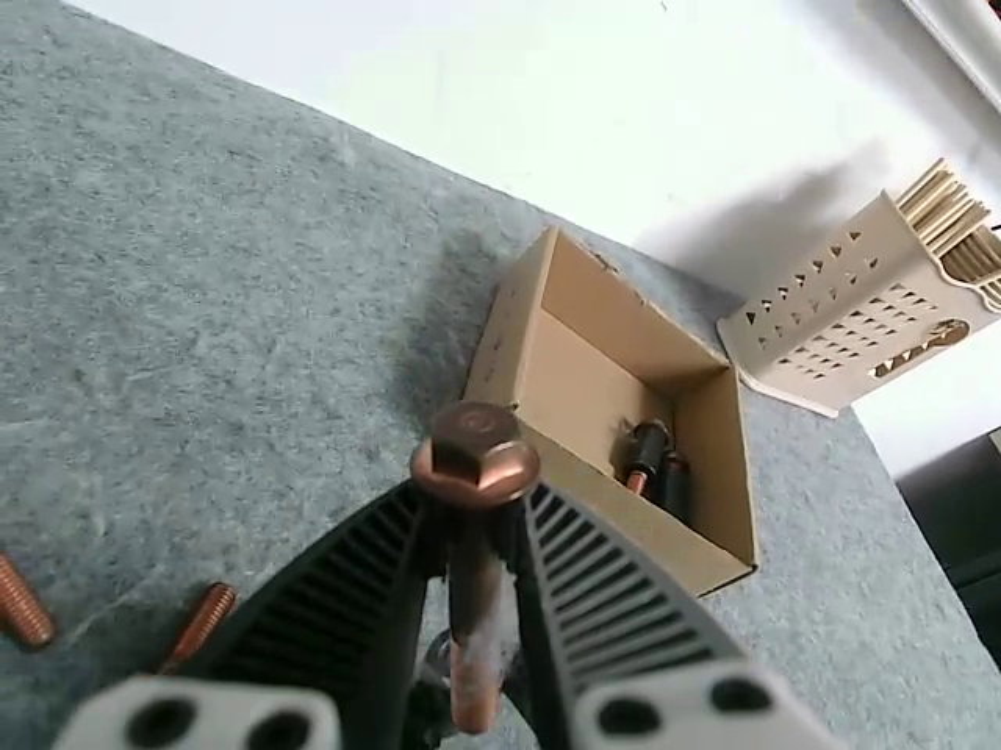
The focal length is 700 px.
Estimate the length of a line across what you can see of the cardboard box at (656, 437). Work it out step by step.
Real span ≈ 17.5 cm
Opposite edges: (494, 303), (753, 517)
Span in pixels = √((753 − 494)² + (517 − 303)²) = 336 px
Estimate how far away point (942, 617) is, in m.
0.533
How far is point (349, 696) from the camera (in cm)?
8.2
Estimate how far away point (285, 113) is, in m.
0.389
